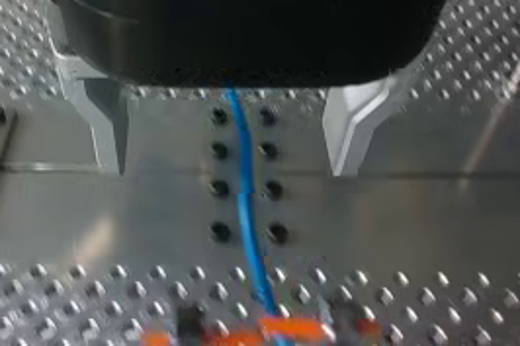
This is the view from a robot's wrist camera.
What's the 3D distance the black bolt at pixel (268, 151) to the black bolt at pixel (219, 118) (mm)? 40 mm.
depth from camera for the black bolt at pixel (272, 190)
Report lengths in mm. 333 mm.
